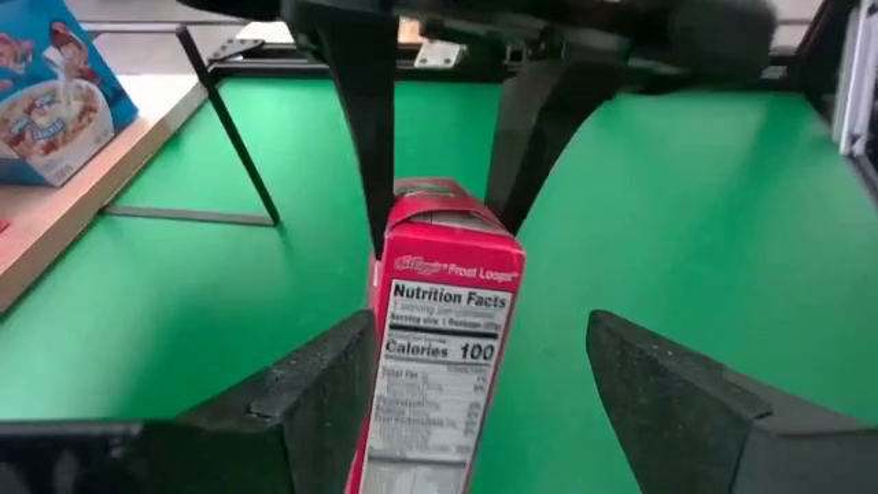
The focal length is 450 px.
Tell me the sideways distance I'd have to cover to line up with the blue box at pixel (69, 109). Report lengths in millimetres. left 206
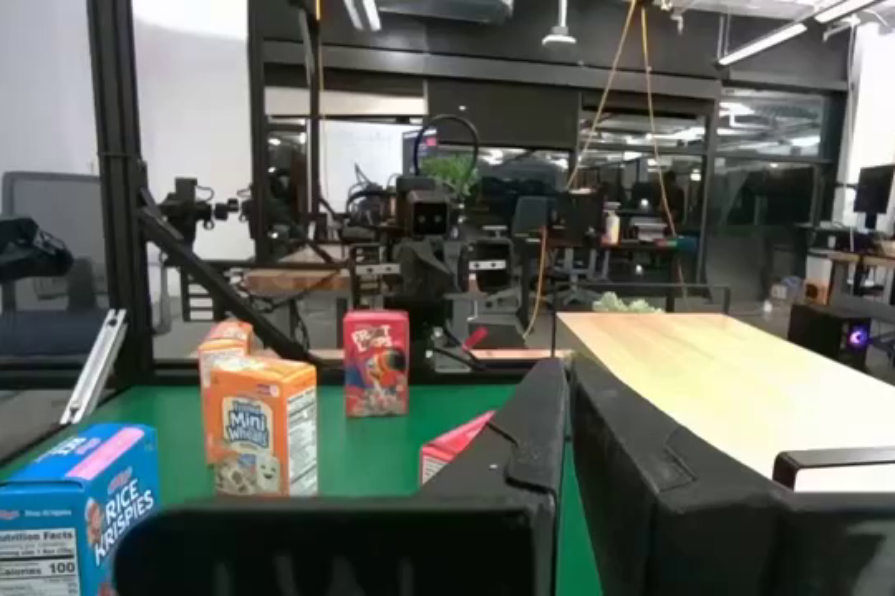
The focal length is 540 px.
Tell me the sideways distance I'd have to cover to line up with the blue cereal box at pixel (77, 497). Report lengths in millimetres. left 229
